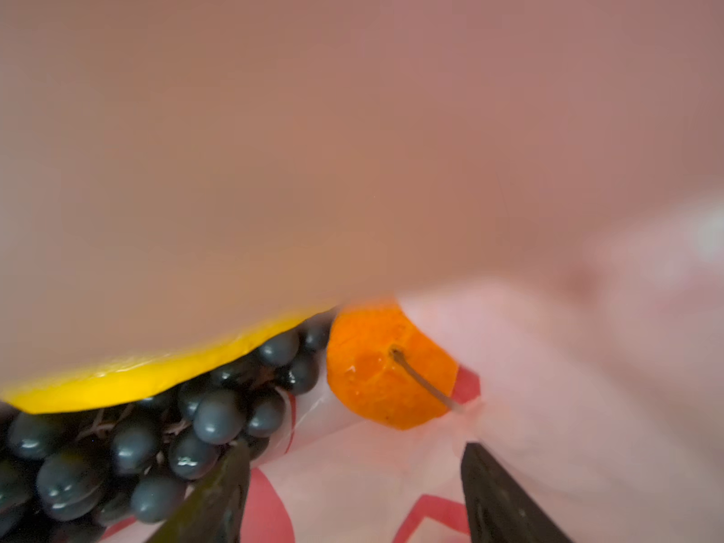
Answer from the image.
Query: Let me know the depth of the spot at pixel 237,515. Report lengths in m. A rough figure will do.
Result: 0.08 meters.
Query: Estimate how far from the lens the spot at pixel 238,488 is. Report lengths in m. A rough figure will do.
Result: 0.08 meters.
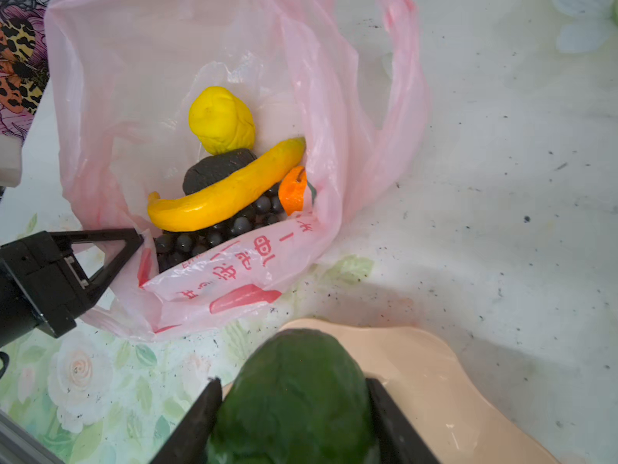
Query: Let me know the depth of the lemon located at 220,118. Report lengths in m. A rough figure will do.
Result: 0.27 meters.
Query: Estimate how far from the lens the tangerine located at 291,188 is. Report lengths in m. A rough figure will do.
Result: 0.26 meters.
